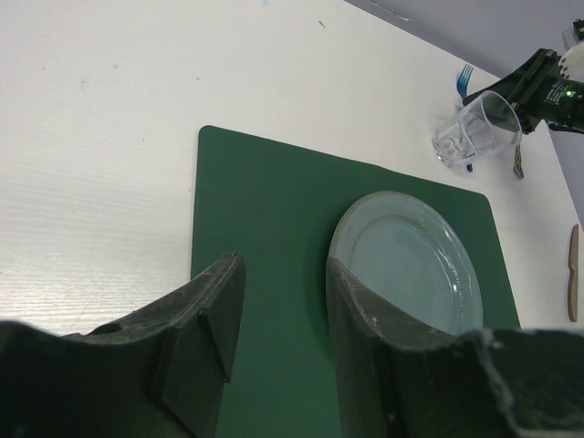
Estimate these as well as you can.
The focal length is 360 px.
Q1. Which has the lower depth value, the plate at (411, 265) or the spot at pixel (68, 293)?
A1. the spot at pixel (68, 293)

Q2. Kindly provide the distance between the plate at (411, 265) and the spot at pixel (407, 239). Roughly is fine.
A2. about 30 millimeters

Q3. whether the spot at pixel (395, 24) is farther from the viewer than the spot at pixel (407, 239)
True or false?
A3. true

